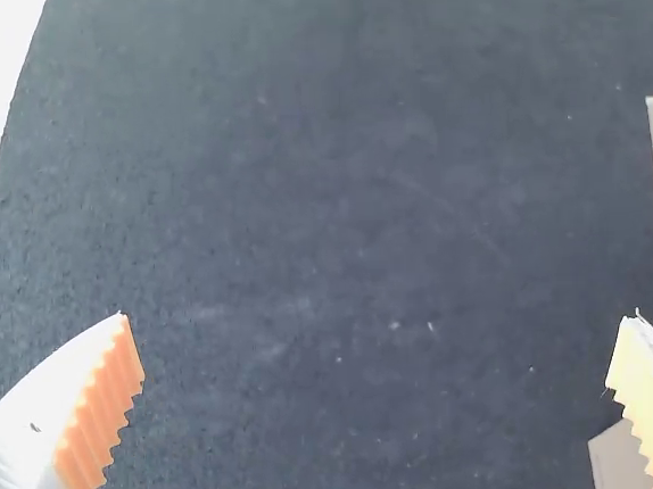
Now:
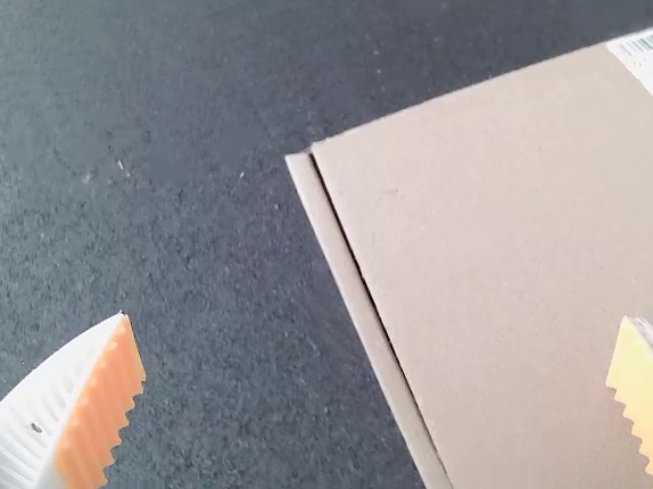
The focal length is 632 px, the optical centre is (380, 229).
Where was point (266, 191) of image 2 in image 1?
[546, 386]
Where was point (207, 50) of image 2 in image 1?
[513, 255]
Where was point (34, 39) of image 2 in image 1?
[338, 166]
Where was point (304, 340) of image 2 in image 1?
out of view
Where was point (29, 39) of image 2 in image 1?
[331, 163]
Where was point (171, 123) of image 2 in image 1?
[478, 307]
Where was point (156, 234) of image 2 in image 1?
[454, 394]
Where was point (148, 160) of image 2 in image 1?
[455, 332]
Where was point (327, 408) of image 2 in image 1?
out of view
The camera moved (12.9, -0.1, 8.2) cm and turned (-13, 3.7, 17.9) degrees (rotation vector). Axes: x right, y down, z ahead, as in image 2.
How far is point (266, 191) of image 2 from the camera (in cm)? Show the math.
In image 1: (546, 386)
Lens distortion: too large to triangulate
Depth ≈ 26.1 cm
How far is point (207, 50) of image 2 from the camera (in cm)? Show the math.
In image 1: (513, 255)
Lens distortion: too large to triangulate
Depth ≈ 28.8 cm
